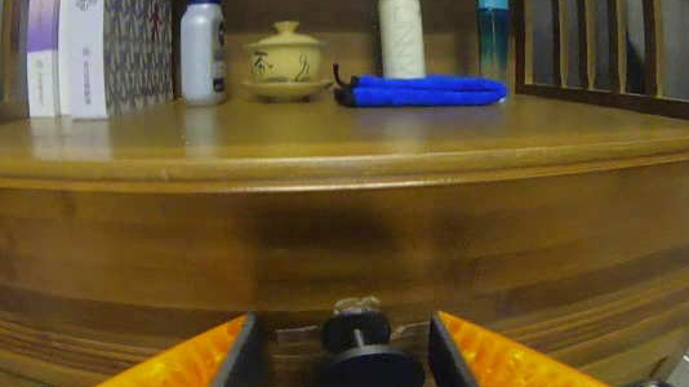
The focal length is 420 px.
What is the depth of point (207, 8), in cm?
33.9
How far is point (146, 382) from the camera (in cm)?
8.7
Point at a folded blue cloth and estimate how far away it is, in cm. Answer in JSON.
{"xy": [423, 92], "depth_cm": 33.0}
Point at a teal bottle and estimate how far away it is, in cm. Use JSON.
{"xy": [493, 30], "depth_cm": 39.9}
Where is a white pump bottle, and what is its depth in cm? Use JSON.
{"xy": [400, 12], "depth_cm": 39.6}
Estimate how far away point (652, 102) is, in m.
0.267
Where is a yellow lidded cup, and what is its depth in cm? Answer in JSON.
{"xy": [285, 58], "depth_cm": 35.7}
